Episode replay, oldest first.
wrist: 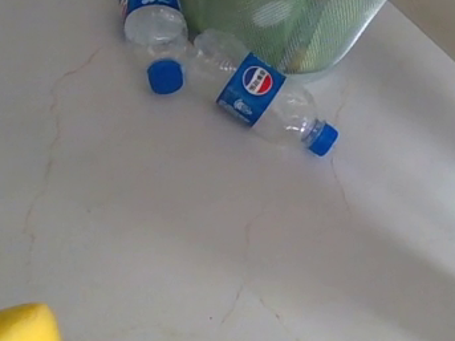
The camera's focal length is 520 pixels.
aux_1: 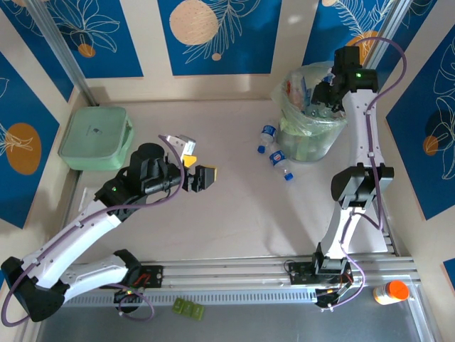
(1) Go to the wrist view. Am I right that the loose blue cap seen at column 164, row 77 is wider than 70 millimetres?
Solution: No
